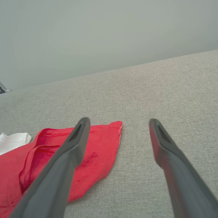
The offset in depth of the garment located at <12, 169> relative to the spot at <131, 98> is -0.106 m.
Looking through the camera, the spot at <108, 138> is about 0.233 m away.
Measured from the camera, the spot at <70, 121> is 0.311 m away.
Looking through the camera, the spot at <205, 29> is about 0.527 m away.
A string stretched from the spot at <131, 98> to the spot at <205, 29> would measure 0.466 m.
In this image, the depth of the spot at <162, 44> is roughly 0.579 m.
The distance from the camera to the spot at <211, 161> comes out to 0.191 m.
